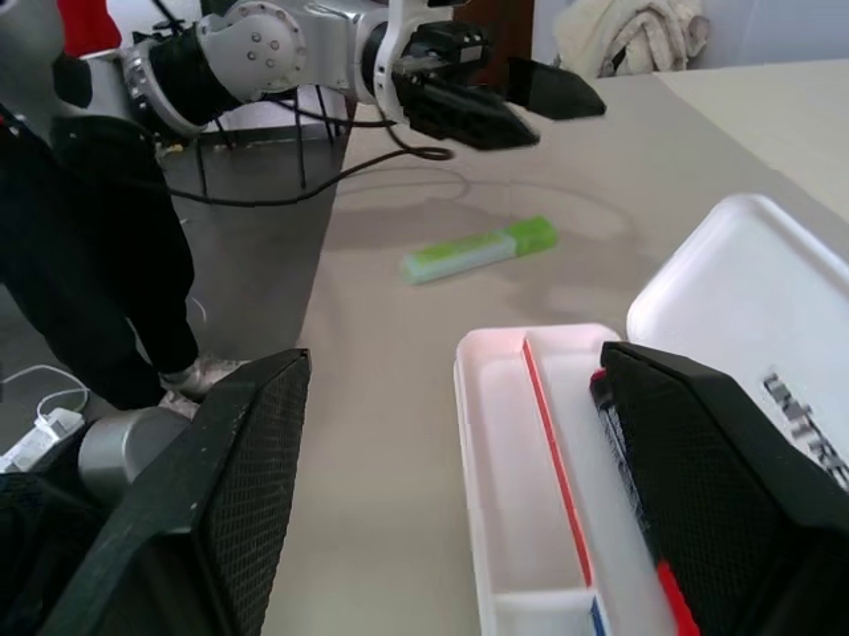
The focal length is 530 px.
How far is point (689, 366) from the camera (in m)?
0.081
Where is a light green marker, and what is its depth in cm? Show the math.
Location: (535, 235)
Edge pixels: (404, 271), (554, 229)
Size in the image = √((554 - 404)² + (271 - 229)²) = 156 px
Actual size ≈ 11.4 cm
Distance from the camera = focal length × actual size / size in the image = 530 × 11.4 / 156 = 38.7 cm
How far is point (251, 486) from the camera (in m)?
0.069
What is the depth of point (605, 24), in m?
1.244
